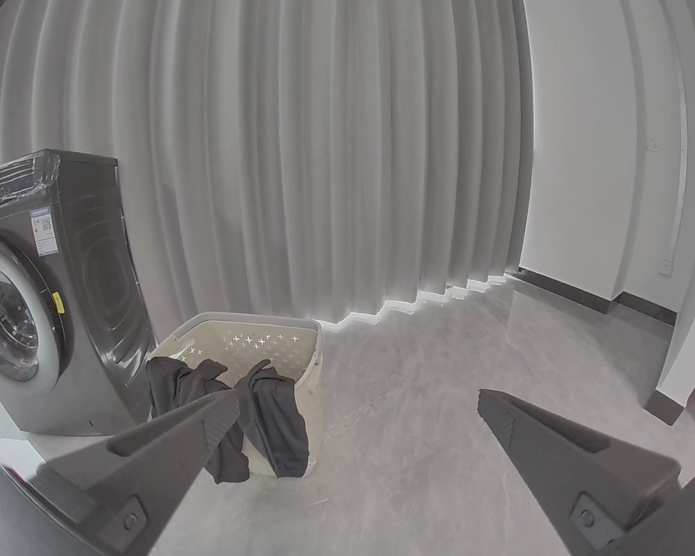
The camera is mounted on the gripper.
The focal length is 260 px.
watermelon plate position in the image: watermelon plate not found
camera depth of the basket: 719 millimeters
